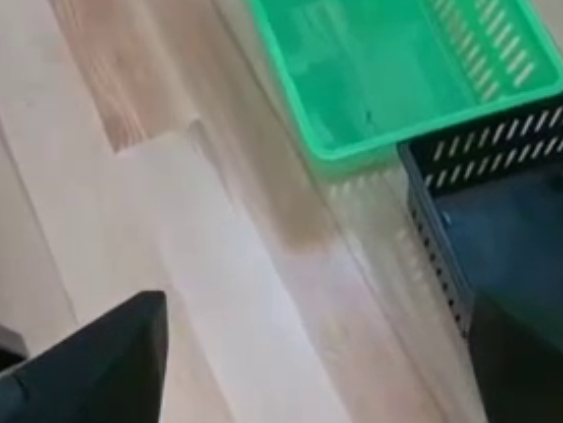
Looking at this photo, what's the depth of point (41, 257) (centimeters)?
It's roughly 28.9 centimeters from the lens.
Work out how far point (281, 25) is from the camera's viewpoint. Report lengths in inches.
I'd say 13.3 inches.
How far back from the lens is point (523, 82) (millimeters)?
It's 290 millimeters away.
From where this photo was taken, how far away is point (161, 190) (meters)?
Estimated at 0.303 meters.
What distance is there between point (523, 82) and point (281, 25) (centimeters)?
Estimated: 12.3 centimeters.
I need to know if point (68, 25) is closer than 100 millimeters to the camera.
no
